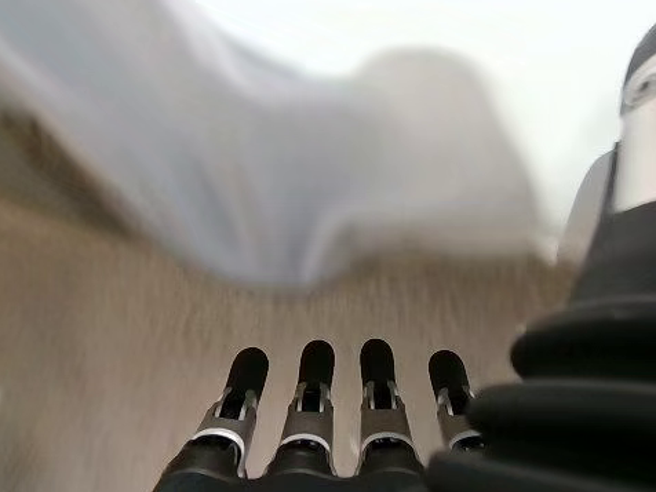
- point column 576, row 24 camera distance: 0.113 meters
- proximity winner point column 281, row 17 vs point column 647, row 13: point column 647, row 13
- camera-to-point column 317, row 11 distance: 0.140 meters
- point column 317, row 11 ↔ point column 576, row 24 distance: 0.077 meters
